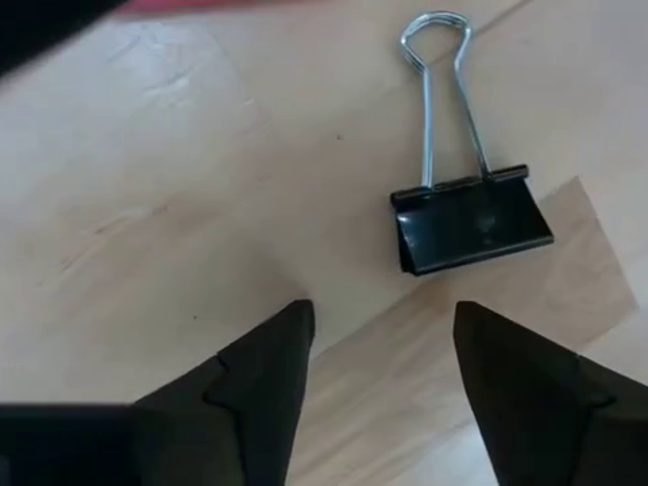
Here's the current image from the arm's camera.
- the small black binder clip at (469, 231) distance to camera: 94 mm
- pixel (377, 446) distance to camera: 112 mm
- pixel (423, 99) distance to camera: 89 mm
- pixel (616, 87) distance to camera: 91 mm
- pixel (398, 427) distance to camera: 111 mm
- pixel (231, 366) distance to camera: 71 mm
